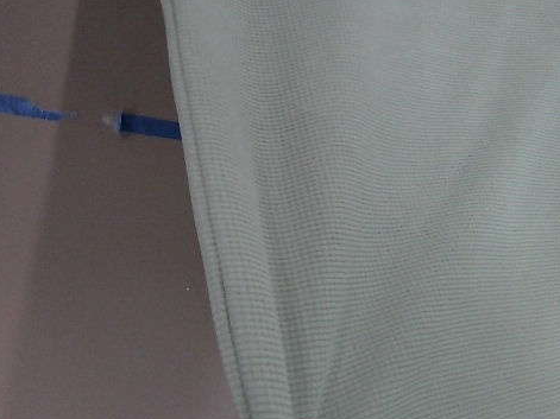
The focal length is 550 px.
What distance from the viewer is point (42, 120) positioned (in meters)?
0.285

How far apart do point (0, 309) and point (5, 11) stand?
0.157 metres

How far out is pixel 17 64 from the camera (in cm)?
27.9

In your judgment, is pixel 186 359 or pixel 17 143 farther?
pixel 186 359

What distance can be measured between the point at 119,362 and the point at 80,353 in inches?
0.87

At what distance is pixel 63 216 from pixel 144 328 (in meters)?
0.077

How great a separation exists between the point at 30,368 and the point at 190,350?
8.8cm

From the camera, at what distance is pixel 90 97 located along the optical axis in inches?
11.39

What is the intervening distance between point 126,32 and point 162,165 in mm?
73

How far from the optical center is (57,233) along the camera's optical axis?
29.0 cm

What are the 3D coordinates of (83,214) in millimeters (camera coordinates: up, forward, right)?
(-3, 292, -106)

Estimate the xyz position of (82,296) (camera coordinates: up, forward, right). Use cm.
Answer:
(-4.8, 29.7, -10.8)

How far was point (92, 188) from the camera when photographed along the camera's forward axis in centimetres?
29.3

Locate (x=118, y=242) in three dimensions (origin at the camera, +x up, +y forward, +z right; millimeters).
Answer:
(-18, 299, -89)

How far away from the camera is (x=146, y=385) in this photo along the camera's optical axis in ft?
1.021

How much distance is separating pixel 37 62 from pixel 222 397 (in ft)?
0.700

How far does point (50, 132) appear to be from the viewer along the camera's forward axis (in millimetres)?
286

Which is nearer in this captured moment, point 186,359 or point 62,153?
point 62,153

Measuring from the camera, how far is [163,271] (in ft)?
1.008

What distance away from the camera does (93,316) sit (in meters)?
0.300
